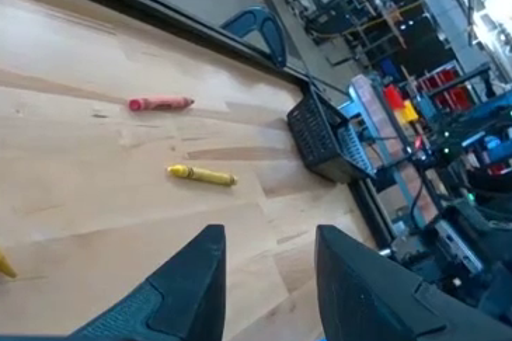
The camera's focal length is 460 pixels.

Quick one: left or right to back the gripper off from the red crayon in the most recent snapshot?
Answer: Right.
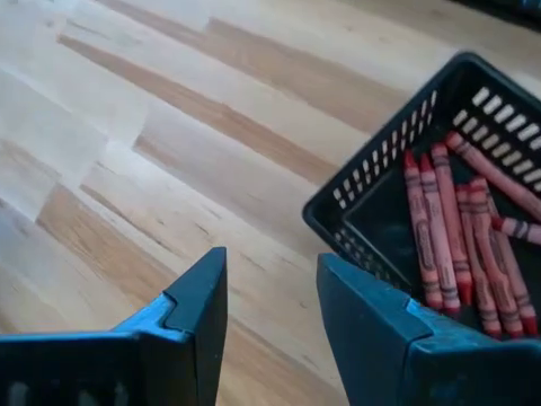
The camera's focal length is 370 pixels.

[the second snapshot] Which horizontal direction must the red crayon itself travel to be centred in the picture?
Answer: Left.
